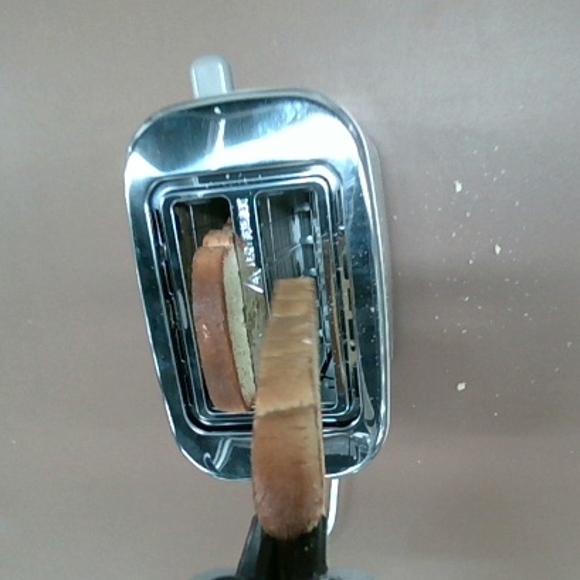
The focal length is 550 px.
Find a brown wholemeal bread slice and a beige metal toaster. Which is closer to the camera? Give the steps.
Brown wholemeal bread slice: pixel (288, 417), depth: about 12.9 cm
Beige metal toaster: pixel (254, 281), depth: about 33.7 cm
Comparison: 12.9 < 33.7
Closer: brown wholemeal bread slice
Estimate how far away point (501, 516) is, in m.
0.56
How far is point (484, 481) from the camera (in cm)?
55.1
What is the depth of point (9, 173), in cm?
52.4
